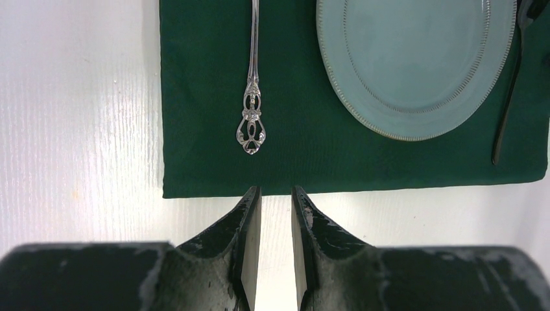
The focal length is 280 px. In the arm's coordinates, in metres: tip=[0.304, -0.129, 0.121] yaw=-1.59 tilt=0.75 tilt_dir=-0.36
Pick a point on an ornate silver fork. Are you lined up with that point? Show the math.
Ornate silver fork: pixel (251, 144)
Spot straight below the gripper: (241, 158)
Gap right in the picture ≈ 0.009 m
Gap up in the picture ≈ 0.012 m
Picture right, in the arm's axes = (cos(yaw), sin(yaw)) = (cos(-1.59), sin(-1.59)) = (-0.019, -1.000)
Picture up, in the arm's axes = (-sin(yaw), cos(yaw)) = (1.000, -0.019)
Move = gap right * picture right + gap up * picture up = 0.009 * (-0.019, -1.000) + 0.012 * (1.000, -0.019) = (0.012, -0.009) m
Target = tip + move = (0.304, -0.129) + (0.012, -0.009) = (0.316, -0.138) m
Length of the move = sqrt(0.012^2 + (-0.009)^2) = 0.015 m
Lined up (within 0.02 m)? 0.015 < 0.02, so yes
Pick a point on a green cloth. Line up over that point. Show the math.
Green cloth: pixel (323, 153)
Spot straight below the gripper: (241, 158)
Gap right in the picture ≈ 0.080 m
Gap up in the picture ≈ 0.000 m
Picture right, in the arm's axes = (cos(yaw), sin(yaw)) = (cos(-1.59), sin(-1.59)) = (-0.019, -1.000)
Picture up, in the arm's axes = (-sin(yaw), cos(yaw)) = (1.000, -0.019)
Move = gap right * picture right + gap up * picture up = 0.080 * (-0.019, -1.000) + 0.000 * (1.000, -0.019) = (-0.002, -0.080) m
Target = tip + move = (0.304, -0.129) + (-0.002, -0.080) = (0.302, -0.209) m
Length of the move = sqrt((-0.002)^2 + (-0.080)^2) = 0.080 m
Lined up before moving (within 0.02 m)? 0.080 >= 0.02, so no
